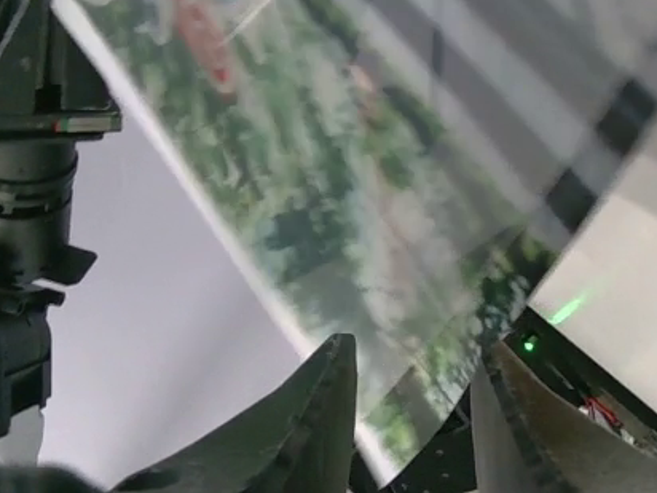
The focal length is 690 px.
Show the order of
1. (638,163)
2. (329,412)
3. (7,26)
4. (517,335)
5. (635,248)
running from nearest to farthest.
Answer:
(329,412) < (638,163) < (635,248) < (7,26) < (517,335)

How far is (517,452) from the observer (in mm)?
78

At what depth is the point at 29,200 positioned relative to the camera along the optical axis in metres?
0.379

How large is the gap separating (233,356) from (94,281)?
0.495 feet

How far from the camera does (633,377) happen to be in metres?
0.316

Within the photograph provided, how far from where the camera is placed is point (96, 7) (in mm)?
266

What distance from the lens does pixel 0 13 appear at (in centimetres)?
31.3

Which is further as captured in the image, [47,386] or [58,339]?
[58,339]

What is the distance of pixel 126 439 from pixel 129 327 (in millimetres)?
119

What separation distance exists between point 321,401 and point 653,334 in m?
0.179

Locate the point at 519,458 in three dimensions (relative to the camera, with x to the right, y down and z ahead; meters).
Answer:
(0.022, 0.024, 0.076)

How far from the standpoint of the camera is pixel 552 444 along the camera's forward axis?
79 mm

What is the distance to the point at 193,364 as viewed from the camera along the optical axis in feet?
2.215

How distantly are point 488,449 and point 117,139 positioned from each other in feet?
1.706

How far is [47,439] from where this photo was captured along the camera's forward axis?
65.3 centimetres

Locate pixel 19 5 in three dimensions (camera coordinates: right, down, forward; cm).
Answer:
(-12.5, -9.9, 30.2)

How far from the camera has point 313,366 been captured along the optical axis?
0.117 m

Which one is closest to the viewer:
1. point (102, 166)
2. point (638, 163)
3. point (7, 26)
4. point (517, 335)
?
point (638, 163)

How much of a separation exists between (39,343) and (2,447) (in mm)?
63

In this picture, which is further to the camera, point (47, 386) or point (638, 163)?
point (47, 386)

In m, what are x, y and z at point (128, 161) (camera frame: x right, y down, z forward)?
(-0.158, -0.068, 0.582)

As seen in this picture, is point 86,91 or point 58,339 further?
point 58,339
